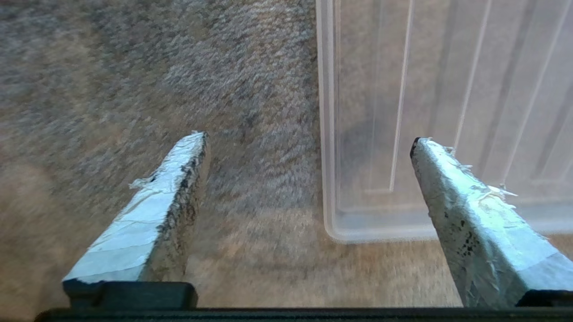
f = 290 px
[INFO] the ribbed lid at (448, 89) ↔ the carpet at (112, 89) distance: 18.6 cm.
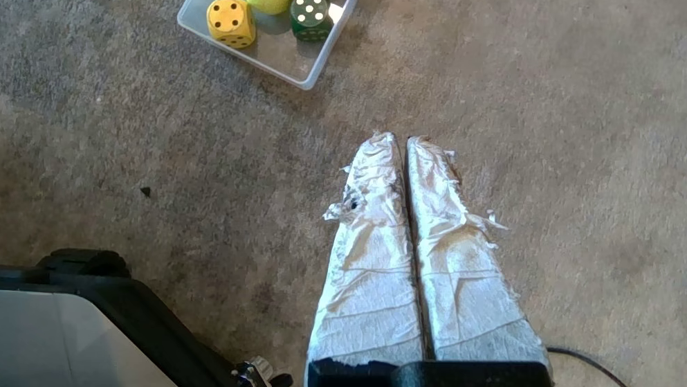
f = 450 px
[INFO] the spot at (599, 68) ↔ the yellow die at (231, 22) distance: 50.0 cm.
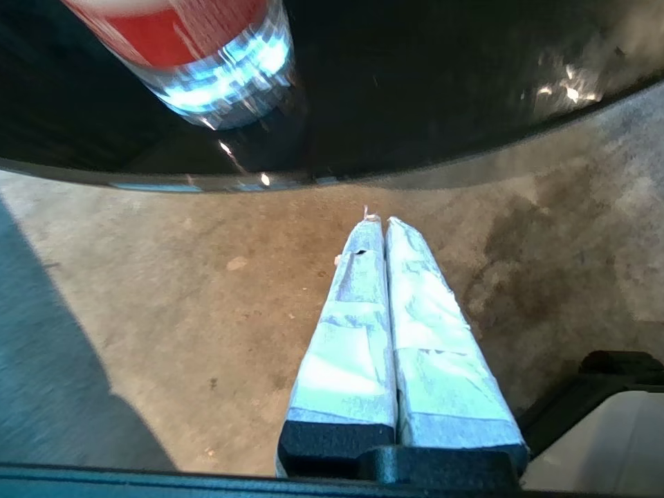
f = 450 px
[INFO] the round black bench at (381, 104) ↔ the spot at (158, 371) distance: 57.2 cm.
